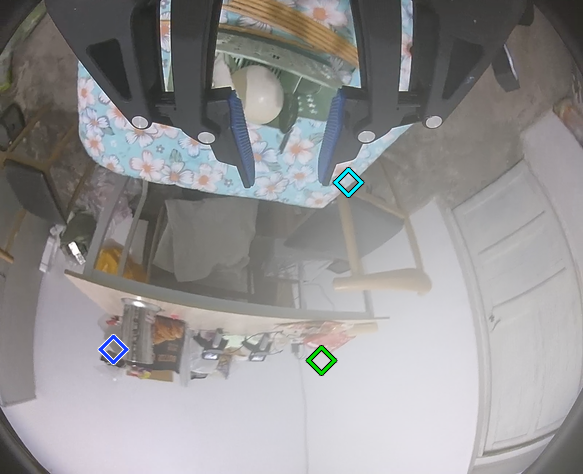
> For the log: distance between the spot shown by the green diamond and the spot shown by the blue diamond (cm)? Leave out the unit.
181
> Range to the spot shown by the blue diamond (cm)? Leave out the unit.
116
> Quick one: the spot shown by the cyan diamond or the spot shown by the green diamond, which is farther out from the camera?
spot shown by the green diamond
